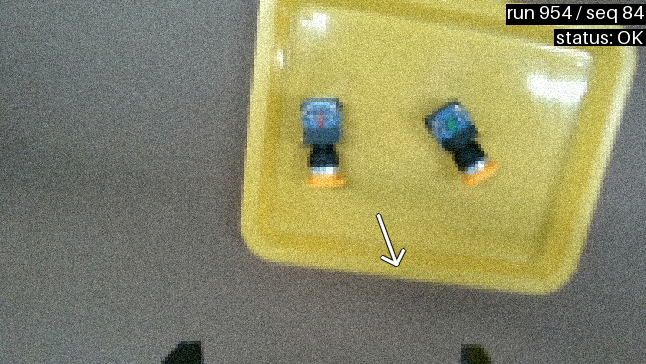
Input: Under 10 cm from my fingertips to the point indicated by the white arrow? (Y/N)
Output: N
